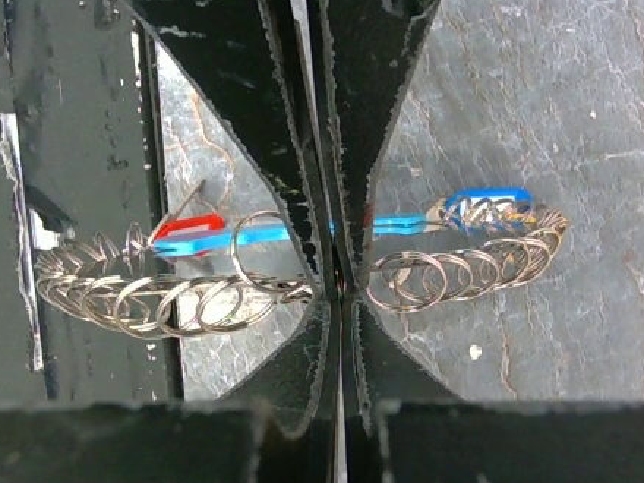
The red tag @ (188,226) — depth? The depth is 28 centimetres.
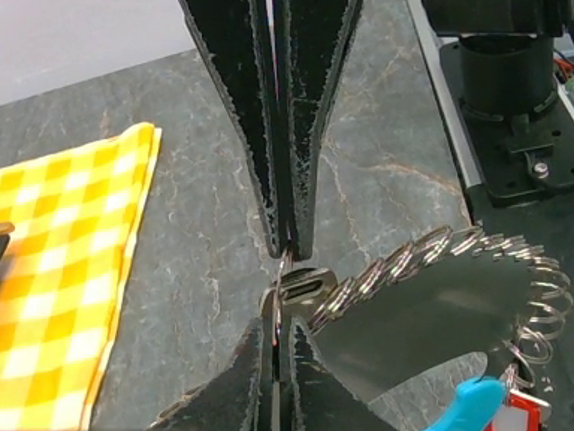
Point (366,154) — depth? The depth is 46 centimetres.
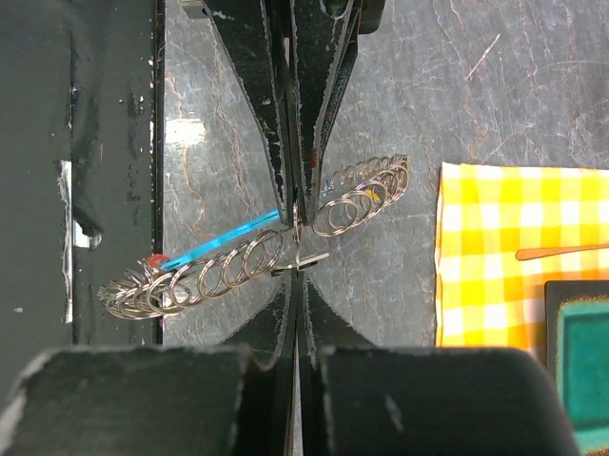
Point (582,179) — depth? The depth is 40 centimetres.
